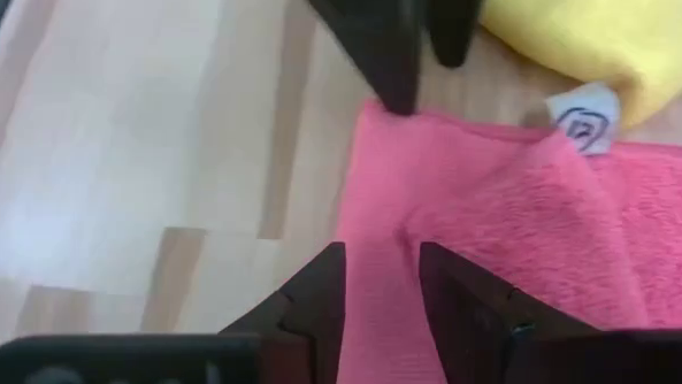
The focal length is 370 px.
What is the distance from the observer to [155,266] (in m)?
0.135

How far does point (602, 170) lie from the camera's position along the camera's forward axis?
13.4 centimetres

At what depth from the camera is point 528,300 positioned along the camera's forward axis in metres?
0.068

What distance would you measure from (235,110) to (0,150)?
0.314ft

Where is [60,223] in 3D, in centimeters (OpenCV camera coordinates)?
(-10.6, 1.2, 14.1)

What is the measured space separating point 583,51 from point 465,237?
0.080 metres

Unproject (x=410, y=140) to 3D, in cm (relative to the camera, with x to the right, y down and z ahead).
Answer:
(2.6, -1.9, 13.9)

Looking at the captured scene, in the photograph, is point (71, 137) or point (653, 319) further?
point (71, 137)

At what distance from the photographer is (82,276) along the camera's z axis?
5.30 inches

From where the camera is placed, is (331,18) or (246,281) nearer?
(331,18)

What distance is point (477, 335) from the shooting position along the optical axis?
0.224 feet

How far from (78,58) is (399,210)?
0.503ft

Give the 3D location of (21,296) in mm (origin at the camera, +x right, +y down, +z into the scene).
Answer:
(-114, 37, 133)

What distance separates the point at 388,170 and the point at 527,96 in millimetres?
66

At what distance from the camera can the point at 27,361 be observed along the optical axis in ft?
0.119

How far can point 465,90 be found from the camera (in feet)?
0.491

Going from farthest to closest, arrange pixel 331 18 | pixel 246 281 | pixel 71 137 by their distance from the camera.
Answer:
pixel 71 137 > pixel 246 281 > pixel 331 18

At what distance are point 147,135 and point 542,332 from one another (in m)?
0.150

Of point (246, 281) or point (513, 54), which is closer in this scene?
point (246, 281)

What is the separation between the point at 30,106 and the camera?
6.17 inches

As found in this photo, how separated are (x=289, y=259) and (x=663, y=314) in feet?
0.402

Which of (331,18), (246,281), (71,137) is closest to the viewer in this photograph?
(331,18)

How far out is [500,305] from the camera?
0.066 metres
